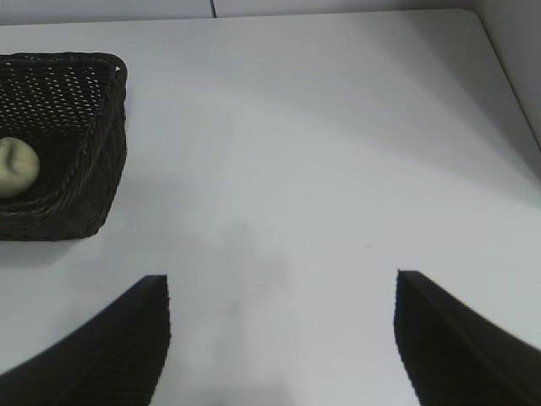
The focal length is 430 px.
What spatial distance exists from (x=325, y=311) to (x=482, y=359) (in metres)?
0.284

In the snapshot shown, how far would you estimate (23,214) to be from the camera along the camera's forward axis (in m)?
0.315

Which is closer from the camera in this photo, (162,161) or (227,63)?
(162,161)

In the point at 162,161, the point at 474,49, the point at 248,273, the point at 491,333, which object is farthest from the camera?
the point at 474,49

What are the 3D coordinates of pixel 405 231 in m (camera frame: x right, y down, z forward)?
(0.122, 0.035, 0.402)

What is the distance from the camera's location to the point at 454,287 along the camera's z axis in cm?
36.2

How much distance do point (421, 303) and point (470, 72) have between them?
21.42 inches

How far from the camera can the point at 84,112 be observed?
464 mm

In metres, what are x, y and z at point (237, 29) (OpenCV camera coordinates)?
(-0.056, -0.252, 0.668)

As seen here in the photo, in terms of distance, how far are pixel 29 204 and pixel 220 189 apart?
6.96 inches

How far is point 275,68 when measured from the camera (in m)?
0.593

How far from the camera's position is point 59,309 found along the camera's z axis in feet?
1.203

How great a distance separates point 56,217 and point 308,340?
213 mm

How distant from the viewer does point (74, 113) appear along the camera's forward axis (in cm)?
46.6

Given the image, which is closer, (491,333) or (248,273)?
(491,333)

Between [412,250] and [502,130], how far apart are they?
206 millimetres

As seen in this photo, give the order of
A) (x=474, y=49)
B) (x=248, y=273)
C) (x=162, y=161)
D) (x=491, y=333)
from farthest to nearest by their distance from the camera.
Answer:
1. (x=474, y=49)
2. (x=162, y=161)
3. (x=248, y=273)
4. (x=491, y=333)

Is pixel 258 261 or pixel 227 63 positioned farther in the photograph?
pixel 227 63

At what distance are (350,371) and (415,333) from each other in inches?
9.32

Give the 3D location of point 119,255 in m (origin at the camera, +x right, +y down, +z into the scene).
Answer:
(-0.141, 0.057, 0.398)

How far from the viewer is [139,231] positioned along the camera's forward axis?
0.416m

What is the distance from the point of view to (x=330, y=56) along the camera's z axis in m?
0.606

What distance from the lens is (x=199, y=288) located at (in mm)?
372
